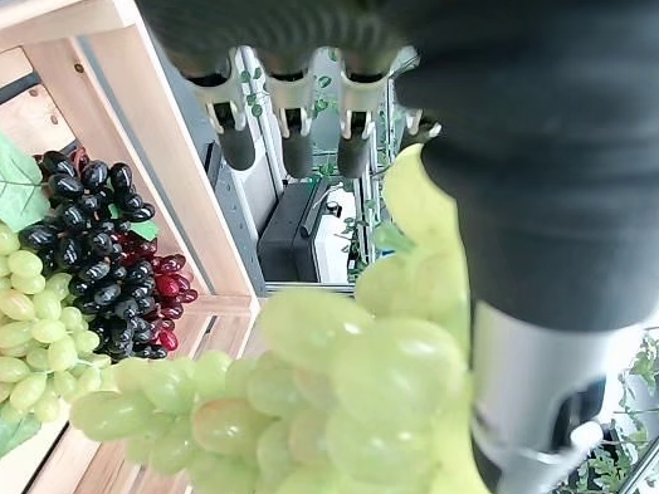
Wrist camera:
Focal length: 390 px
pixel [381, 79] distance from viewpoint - 15.5 cm.
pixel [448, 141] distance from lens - 6.6 cm.
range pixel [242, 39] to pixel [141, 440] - 13.6 cm.
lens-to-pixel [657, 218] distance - 5.6 cm.
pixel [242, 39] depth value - 8.3 cm.
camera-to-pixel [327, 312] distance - 10.8 cm.
